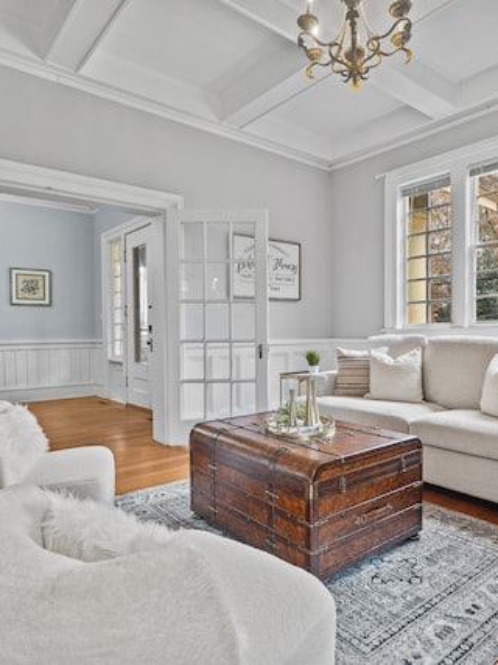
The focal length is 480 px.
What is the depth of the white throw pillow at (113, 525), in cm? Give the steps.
Endpoints: (47, 504), (173, 536)
Actual span ≈ 21.6 cm
Span in pixels = √((173 − 47)² + (536 − 504)²) = 130 px
Depth = focal length × actual span ÷ span in pixels = 480 × 21.6 ÷ 130 = 79.8 cm
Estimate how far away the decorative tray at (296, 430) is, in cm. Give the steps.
Endpoints: (265, 428), (336, 429)
Actual span ≈ 34.6 cm
Span in pixels = √((336 − 265)² + (429 − 428)²) = 71 px
Depth = focal length × actual span ÷ span in pixels = 480 × 34.6 ÷ 71 = 233.9 cm
